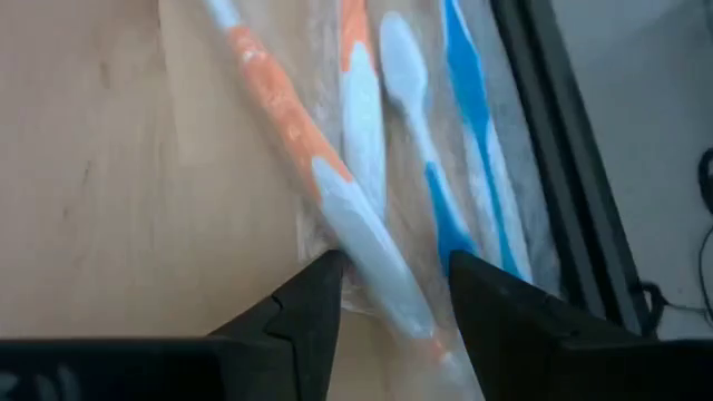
Relative to the gripper, where exactly is the blue-and-white toothbrush at pixel (491,187): left/right, above/below, ahead/behind? Answer: Shift 32 millimetres right, 20 millimetres up and 13 millimetres forward.
